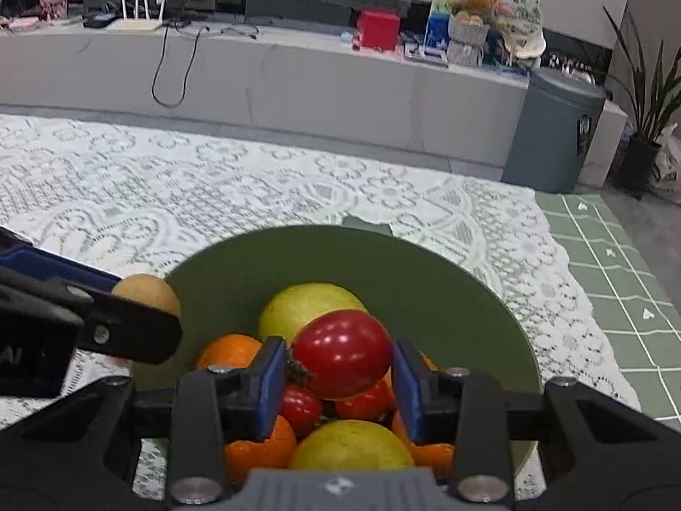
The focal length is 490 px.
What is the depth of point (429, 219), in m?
0.49
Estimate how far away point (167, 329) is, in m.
0.15
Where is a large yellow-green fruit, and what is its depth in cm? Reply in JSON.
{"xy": [342, 445], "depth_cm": 20.2}
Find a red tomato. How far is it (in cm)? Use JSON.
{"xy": [342, 351], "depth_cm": 14.1}
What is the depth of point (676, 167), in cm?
159.7
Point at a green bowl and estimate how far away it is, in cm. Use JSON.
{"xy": [433, 304], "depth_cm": 29.0}
